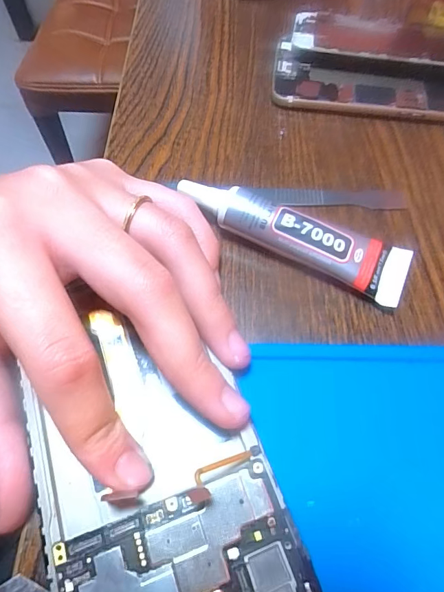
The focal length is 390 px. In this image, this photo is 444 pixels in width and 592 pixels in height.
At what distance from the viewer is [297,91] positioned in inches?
8.81

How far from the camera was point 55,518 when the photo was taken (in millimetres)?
117

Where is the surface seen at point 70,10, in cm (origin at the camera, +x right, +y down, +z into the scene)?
(-36.0, -67.9, 93.4)

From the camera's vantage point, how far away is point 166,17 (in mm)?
267

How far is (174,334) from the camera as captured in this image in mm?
121

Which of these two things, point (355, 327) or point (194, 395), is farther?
point (355, 327)

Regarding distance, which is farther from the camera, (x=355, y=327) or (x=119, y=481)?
(x=355, y=327)

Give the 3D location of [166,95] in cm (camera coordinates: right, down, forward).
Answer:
(-3.2, -11.6, 22.7)

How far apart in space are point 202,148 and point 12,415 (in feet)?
0.50

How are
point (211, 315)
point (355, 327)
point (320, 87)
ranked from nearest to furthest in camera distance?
1. point (211, 315)
2. point (355, 327)
3. point (320, 87)

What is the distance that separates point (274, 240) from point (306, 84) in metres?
0.12

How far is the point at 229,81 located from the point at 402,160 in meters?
0.11

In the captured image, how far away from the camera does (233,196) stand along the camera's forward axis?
0.557 ft

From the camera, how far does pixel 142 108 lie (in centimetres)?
22.1

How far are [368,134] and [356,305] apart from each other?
109mm

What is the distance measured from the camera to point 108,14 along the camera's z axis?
91.8 cm

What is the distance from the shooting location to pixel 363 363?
0.15 m

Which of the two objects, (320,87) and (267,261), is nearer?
(267,261)

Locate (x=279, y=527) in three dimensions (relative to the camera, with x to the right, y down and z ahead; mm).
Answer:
(17, 69, 118)

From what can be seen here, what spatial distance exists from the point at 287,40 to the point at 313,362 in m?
0.21

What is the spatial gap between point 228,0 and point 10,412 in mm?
302

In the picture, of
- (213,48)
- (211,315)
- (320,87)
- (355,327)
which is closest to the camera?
(211,315)

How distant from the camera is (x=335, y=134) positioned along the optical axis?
215 mm
